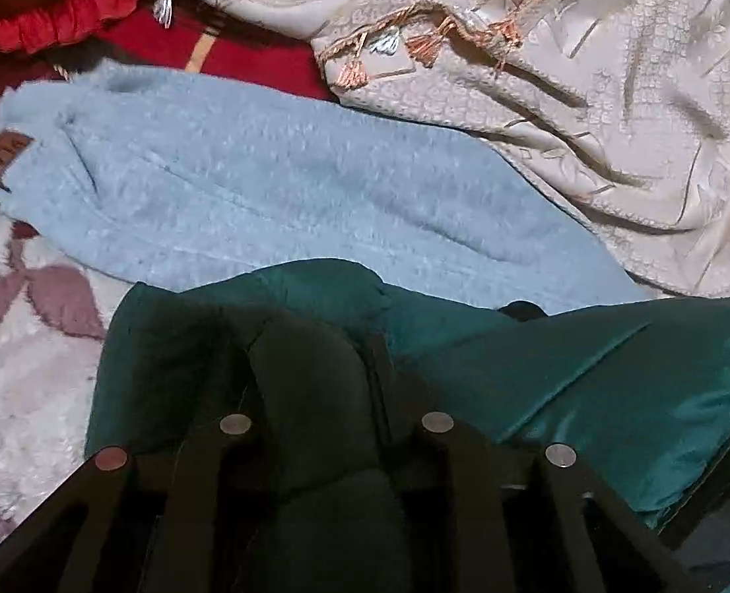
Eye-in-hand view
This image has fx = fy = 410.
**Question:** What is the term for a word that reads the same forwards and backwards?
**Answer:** A palindrome

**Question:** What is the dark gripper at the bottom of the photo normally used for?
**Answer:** It is normally used for grasping and holding objects.

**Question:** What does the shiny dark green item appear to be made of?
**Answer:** Smooth synthetic fabric

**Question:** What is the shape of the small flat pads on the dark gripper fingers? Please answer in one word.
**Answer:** Oval

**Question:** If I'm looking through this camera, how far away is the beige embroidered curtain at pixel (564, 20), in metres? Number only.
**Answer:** 0.271

